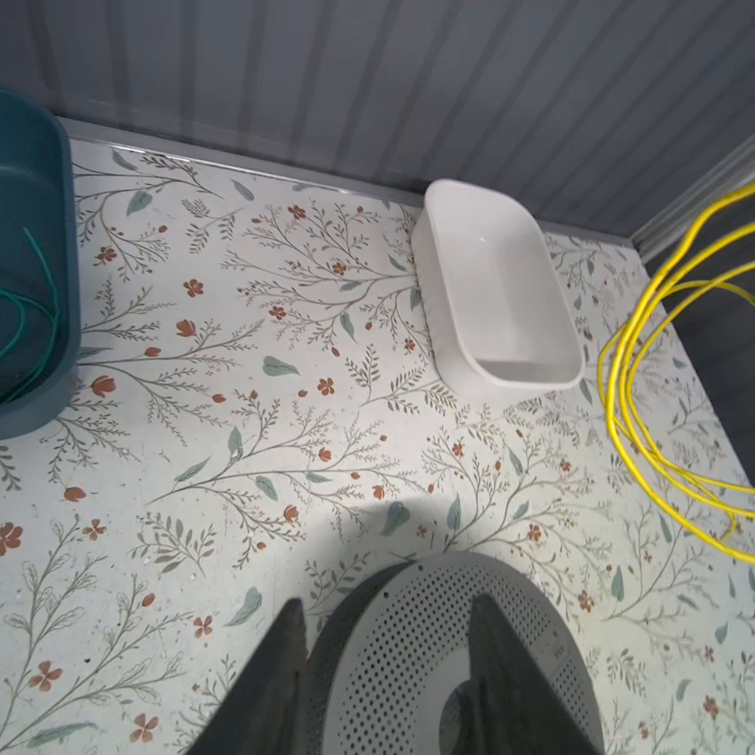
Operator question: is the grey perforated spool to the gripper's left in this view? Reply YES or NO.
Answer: NO.
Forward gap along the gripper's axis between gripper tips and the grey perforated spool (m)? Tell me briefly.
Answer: Still 0.095 m.
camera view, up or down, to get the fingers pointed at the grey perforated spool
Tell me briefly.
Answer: Down from the camera's view.
